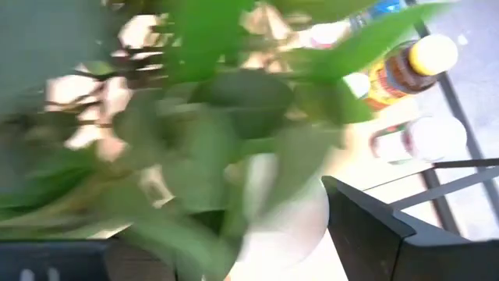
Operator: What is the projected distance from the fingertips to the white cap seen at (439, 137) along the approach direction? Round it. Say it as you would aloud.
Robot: eight inches
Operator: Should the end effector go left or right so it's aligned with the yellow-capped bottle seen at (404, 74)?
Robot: right
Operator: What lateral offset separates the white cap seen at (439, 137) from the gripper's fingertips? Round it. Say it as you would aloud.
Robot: nine inches to the right
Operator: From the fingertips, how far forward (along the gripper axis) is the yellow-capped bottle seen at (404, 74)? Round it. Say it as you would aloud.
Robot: ten inches
